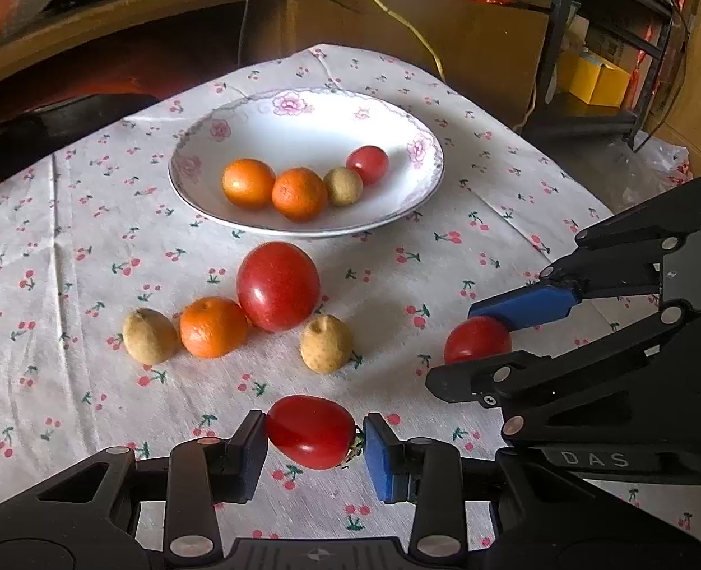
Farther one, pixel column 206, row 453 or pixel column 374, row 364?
Between pixel column 374, row 364 and pixel column 206, row 453, the one that lies farther from the camera is pixel column 374, row 364.
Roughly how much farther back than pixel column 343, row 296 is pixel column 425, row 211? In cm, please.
From the viewpoint, pixel column 425, row 211 is farther than pixel column 343, row 296 by approximately 5.3 cm.
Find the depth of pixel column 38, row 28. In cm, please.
The camera depth at pixel column 38, row 28 is 23.7 cm.
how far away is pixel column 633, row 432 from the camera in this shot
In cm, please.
In camera coordinates, pixel column 633, row 432 has a depth of 7.6 cm.
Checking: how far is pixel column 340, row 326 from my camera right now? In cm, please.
The camera sees pixel column 340, row 326 at a depth of 19.4 cm.
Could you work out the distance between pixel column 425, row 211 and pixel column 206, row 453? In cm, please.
In the real scene, pixel column 425, row 211 and pixel column 206, row 453 are separated by 22.6 cm, point to point.
